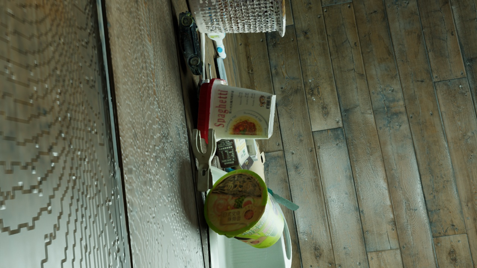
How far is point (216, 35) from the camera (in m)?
0.969
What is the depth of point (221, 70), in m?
1.059
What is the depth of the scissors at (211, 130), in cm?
78.1
